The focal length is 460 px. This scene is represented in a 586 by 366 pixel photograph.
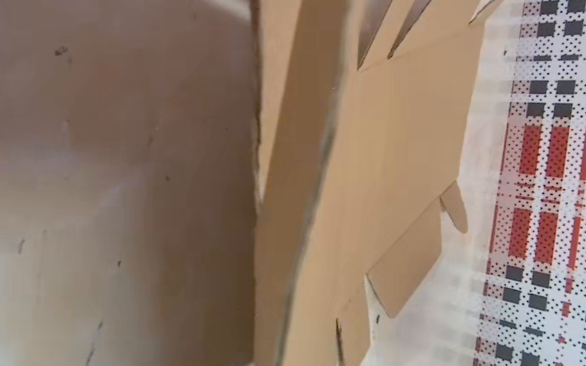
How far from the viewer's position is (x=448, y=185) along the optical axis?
1.573 feet

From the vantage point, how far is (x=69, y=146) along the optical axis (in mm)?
144

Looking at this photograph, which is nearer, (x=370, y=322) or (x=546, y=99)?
(x=370, y=322)

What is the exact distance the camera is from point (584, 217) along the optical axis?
2.205 ft

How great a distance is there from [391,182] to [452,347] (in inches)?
11.84

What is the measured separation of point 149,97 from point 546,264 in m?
0.682

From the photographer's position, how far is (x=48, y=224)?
141 millimetres

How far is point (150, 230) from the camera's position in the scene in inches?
6.86

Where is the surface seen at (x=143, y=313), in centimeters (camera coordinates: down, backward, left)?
(4.7, -17.7, 5.8)

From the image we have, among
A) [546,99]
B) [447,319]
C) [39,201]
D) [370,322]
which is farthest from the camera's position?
[546,99]

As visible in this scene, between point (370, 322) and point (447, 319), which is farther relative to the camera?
point (447, 319)

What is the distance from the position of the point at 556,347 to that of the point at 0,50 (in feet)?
2.484

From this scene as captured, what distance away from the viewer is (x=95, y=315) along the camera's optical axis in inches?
6.25

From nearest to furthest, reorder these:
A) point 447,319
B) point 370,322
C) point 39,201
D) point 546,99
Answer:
point 39,201 → point 370,322 → point 447,319 → point 546,99

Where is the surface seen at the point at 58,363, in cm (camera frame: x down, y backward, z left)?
(5.6, -15.0, 7.8)

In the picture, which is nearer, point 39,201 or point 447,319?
point 39,201

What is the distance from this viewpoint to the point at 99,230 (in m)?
0.157

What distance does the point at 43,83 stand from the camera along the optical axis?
0.135 m

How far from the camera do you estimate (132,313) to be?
172 millimetres

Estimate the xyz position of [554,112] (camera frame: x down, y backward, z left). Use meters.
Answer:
(-0.097, -0.700, -0.375)

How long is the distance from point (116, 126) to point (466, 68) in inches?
15.73

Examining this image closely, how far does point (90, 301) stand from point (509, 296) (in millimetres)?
690

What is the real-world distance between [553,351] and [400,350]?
1.271ft
